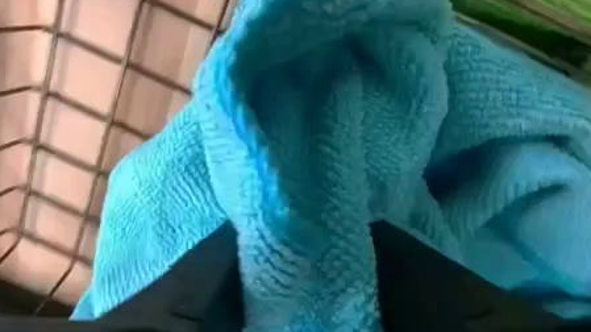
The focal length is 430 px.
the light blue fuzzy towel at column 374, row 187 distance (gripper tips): 0.027 m.
